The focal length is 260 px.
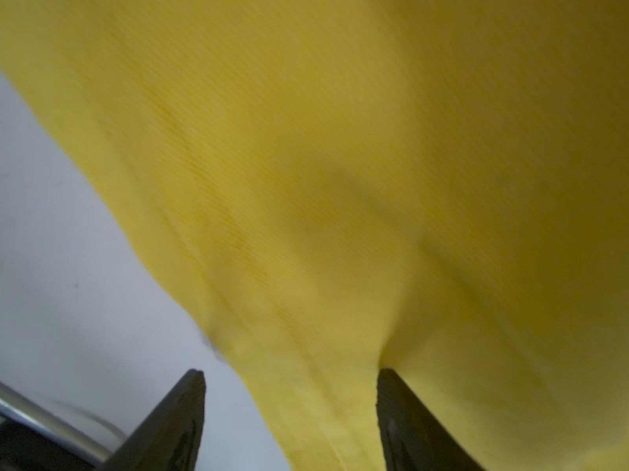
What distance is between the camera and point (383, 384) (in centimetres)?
9.0

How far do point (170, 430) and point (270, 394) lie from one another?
5.5cm

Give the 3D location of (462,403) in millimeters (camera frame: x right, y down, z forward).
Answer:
(58, 62, 109)

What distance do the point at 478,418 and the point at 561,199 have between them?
88mm

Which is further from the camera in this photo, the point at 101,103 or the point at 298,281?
the point at 298,281

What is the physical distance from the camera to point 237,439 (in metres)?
0.134

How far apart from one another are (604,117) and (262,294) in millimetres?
91

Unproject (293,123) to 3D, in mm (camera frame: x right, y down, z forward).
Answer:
(-5, -24, 61)

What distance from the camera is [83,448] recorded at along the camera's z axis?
0.139m

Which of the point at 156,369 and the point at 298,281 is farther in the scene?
the point at 156,369

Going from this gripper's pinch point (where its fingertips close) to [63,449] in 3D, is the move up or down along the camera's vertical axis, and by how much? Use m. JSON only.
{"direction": "down", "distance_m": 0.062}

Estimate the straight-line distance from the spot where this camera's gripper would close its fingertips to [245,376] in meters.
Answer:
0.025

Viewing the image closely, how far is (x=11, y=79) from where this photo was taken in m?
0.054

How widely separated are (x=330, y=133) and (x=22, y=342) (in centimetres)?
14.5

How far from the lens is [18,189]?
2.63 inches

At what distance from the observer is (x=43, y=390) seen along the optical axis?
0.378 feet

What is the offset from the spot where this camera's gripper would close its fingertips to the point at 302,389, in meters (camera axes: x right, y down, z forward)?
(0.004, 0.010, 0.017)

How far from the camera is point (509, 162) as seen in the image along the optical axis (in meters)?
0.066

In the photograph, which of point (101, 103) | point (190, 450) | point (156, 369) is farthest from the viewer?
point (156, 369)

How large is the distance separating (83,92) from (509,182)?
0.337 ft

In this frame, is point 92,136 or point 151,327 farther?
point 151,327

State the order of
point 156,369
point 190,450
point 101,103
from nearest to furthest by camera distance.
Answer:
1. point 101,103
2. point 190,450
3. point 156,369

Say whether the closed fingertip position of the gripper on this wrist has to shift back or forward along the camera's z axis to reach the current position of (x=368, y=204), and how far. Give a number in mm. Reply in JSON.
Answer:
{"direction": "back", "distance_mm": 23}

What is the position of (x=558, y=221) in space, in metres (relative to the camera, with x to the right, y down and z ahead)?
(0.062, -0.003, 0.074)

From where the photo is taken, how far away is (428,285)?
0.272 feet

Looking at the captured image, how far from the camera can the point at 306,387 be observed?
0.362 feet
